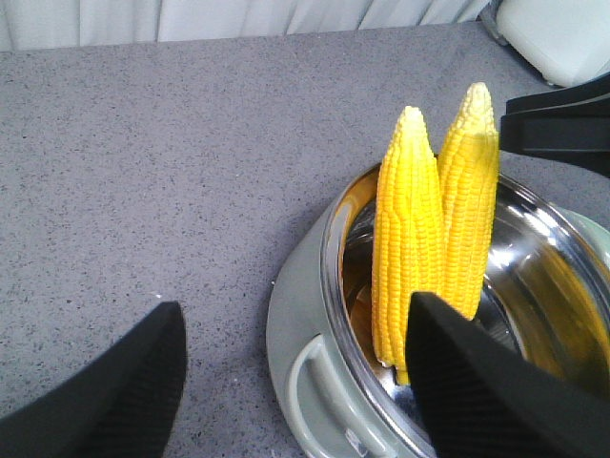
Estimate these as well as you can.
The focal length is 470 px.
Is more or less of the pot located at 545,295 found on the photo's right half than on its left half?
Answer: more
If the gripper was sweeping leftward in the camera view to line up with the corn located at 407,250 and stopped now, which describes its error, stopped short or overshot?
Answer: overshot
